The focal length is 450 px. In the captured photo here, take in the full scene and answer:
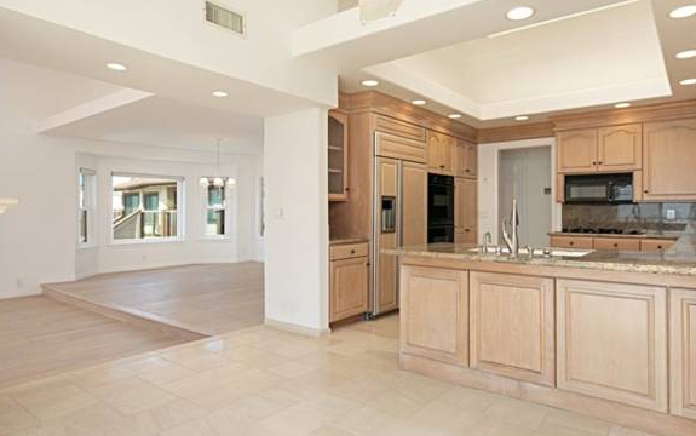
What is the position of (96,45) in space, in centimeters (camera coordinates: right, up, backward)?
(-152, 105, -280)

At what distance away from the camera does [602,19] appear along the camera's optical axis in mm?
4247

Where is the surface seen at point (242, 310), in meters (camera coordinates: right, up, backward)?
(-1.23, -1.10, -5.45)

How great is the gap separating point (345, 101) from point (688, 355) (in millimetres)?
3770

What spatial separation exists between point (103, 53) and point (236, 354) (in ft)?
7.97

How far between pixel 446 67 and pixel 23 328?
5554 millimetres

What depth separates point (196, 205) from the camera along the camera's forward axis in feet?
32.8

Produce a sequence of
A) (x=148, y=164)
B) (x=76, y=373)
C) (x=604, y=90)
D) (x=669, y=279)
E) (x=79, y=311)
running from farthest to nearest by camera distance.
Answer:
1. (x=148, y=164)
2. (x=79, y=311)
3. (x=604, y=90)
4. (x=76, y=373)
5. (x=669, y=279)

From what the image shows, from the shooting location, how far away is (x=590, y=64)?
16.5 feet

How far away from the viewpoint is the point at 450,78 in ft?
18.0

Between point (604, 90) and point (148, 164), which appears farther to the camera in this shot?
point (148, 164)

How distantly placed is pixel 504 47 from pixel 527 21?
7.60ft

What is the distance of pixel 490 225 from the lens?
6.84m

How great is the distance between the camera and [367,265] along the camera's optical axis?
4.80 m

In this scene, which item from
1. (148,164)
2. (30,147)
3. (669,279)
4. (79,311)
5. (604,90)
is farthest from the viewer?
(148,164)

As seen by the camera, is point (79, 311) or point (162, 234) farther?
point (162, 234)

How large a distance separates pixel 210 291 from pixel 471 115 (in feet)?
14.7

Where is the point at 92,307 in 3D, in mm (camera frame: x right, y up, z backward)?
(-3190, -1112, -5888)

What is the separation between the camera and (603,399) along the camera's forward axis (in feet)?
8.06

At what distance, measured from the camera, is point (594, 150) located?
5.45 m

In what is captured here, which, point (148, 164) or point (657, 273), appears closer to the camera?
point (657, 273)

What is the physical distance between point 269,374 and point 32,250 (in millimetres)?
5653

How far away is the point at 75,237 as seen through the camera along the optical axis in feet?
25.2
